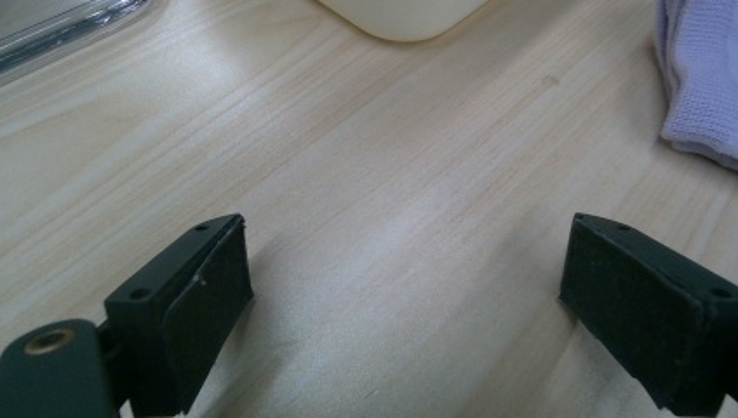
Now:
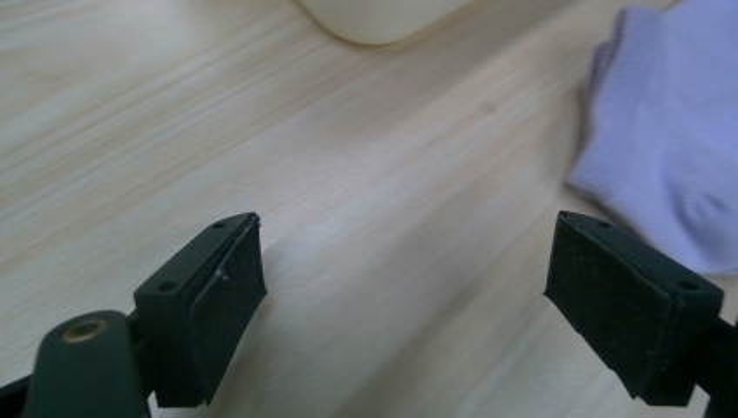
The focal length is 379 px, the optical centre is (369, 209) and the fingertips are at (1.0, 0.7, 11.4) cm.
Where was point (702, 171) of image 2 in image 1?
out of view
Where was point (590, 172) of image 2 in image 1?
[690, 118]
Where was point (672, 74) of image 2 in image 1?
out of view
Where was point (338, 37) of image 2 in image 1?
[383, 39]
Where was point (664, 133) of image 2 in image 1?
out of view
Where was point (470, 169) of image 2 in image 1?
[547, 142]
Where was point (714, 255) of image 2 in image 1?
out of view
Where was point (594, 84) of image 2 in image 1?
[669, 31]
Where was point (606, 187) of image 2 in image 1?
[715, 130]
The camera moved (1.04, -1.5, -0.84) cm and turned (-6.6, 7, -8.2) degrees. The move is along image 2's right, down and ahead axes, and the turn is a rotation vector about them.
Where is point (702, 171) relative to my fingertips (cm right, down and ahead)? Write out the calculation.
Same point in image 1: out of view, so can't triangulate
Estimated depth ~ 14.6 cm
Right of the camera ~ 13.0 cm
Down from the camera ~ -1.5 cm
Offset = (right, down, depth) - fingertips = (13.0, -1.5, 14.6) - (1.0, 0.7, 11.4) = (12.0, -2.2, 3.2) cm
Between the fingers? no
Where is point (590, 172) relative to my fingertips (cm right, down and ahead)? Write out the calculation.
Same point in image 1: (690, 118)
Lens distortion: small
Without the rotation = (690, 118) rotated by (6.6, -7, 8.2) degrees = (636, 122)
Parallax in y = 122 - 172 = -50 px
Pixels from centre = 122 - 209 = -87 px
Depth = (focal length * move down - pixels from centre * move ahead) / parallax = (379 * (-1.5) - (-87) * (-0.84)) / (-50) = (-568.5 - 73.08) / (-50) = -641.58 / (-50) = 12.8 cm
Right of the camera = (x - centre x) * depth / focal length = (590 - 369) * 12.8 / 379 = 7.5 cm
Down from the camera = (y - centre y) * depth / focal length = (172 - 209) * 12.8 / 379 = -1.2 cm
Offset = (right, down, depth) - fingertips = (7.5, -1.2, 12.8) - (1.0, 0.7, 11.4) = (6.5, -1.9, 1.4) cm
Between the fingers? no
